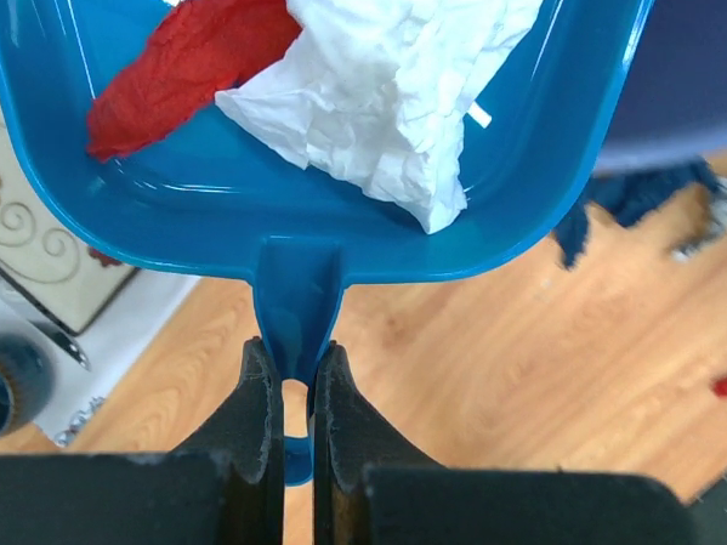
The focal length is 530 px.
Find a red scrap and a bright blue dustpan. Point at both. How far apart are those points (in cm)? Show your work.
Red scrap: pixel (223, 35), depth ≈ 10.6 cm
Bright blue dustpan: pixel (202, 206), depth ≈ 12.5 cm
Difference in the image plane ≈ 3.3 cm
Depth difference = 12.5 - 10.6 = 1.9 cm
Total distance = sqrt(difference in the image plane^2 + depth difference^2) = sqrt(3.3^2 + 1.9^2) = 3.8 cm
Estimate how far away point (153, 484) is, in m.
0.033
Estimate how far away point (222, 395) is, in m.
0.459
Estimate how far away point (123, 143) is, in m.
0.116
